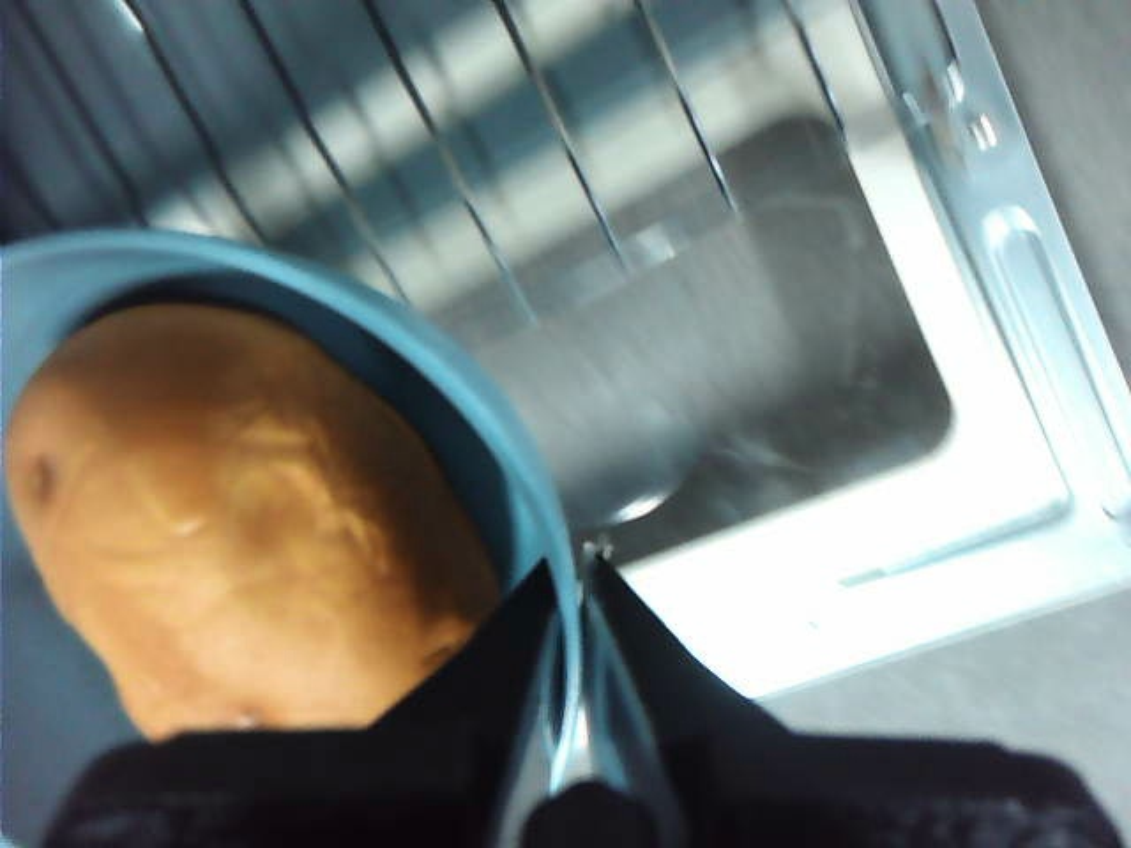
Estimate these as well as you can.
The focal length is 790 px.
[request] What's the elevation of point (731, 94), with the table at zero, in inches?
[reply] 0.0 in
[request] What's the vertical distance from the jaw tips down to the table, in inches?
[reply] 4.7 in
